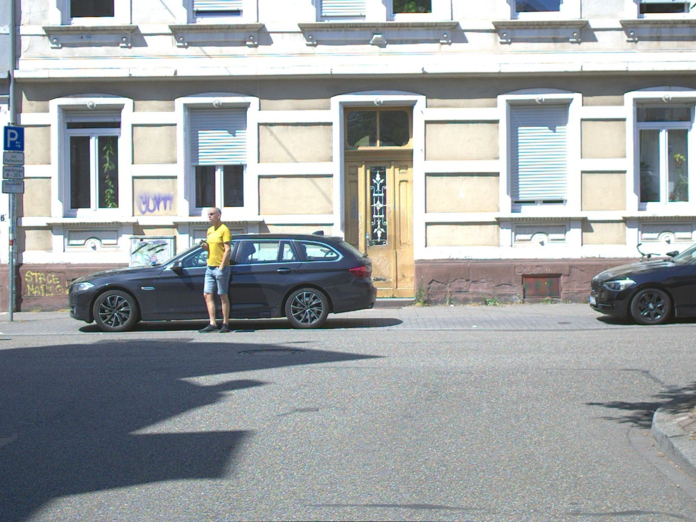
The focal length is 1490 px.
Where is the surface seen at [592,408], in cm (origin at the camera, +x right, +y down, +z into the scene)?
(208, 125, 1271)

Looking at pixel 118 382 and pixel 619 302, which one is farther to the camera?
pixel 619 302

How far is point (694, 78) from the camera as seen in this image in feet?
90.9

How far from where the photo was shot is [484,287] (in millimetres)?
27683

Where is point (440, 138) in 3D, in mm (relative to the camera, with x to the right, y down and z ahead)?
(1719, -2256, 27774)

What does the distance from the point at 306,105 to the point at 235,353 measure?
10.8m

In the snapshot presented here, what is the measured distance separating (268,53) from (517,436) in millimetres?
17740

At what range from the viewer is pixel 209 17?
28.0m

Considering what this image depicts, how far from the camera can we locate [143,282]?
22.9 m

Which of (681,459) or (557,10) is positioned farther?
(557,10)

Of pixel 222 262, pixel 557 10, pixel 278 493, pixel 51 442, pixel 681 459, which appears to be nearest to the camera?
pixel 278 493

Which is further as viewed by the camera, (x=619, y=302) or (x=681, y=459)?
(x=619, y=302)

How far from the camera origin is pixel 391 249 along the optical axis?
92.1ft

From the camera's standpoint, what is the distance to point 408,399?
43.1ft

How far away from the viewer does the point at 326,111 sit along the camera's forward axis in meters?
27.8

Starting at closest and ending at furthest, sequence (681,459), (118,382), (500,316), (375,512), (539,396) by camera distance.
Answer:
(375,512)
(681,459)
(539,396)
(118,382)
(500,316)

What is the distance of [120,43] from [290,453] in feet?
61.7

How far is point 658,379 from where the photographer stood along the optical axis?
14.8 m

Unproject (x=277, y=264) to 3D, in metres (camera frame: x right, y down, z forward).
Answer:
(-1.09, 0.06, 23.02)

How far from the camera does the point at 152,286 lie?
2300 cm

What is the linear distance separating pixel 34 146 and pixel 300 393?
13.2 m

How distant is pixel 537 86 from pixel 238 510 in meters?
20.5

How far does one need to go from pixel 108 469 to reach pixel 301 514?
2.00 m
